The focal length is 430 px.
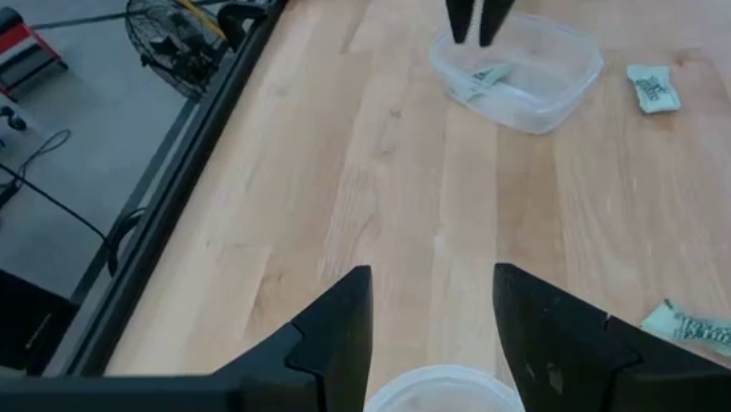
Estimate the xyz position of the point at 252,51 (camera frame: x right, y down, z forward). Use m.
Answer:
(-0.144, -0.198, 0.552)

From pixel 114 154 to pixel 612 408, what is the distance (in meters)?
2.41

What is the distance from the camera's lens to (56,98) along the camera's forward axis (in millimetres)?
2594

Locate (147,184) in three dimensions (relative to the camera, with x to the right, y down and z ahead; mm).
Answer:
(-942, -92, 1907)

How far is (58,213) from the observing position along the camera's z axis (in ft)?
6.39

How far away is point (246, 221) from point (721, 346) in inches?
14.08

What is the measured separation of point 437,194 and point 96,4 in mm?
3913

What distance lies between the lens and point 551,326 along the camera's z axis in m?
0.07

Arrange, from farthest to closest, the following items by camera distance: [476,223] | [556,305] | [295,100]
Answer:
[295,100], [476,223], [556,305]

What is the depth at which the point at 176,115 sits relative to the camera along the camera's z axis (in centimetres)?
216.3

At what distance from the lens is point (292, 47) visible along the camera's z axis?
553mm

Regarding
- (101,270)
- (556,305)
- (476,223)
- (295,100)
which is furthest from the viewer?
(101,270)

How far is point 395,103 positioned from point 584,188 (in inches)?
7.98

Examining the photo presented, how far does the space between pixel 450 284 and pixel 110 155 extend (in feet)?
7.33

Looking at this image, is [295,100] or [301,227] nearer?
[301,227]

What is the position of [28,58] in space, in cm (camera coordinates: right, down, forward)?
(-206.7, -90.5, 272.8)

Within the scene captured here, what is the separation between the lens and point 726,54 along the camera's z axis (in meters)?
0.36

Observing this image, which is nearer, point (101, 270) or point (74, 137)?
point (101, 270)

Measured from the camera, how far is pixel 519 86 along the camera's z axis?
0.39 metres

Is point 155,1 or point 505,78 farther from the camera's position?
point 155,1

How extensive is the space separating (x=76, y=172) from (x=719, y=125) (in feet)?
8.00

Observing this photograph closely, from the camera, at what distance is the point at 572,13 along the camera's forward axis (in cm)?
44.9

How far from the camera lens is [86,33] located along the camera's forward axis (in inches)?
119.68
